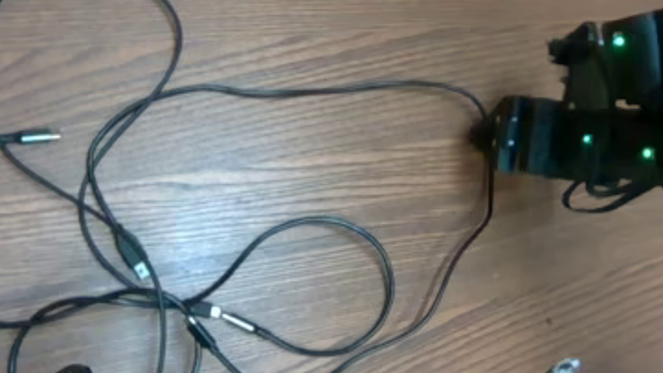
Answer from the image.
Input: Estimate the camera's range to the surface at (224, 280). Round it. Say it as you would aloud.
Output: Fifty centimetres.
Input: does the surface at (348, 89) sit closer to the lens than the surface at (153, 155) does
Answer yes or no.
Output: No.
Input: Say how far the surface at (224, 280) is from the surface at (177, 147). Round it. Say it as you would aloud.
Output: Twelve centimetres.
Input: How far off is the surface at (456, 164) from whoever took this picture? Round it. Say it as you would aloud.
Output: Sixty centimetres.
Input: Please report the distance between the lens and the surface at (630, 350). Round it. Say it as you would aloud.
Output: Sixty-three centimetres.
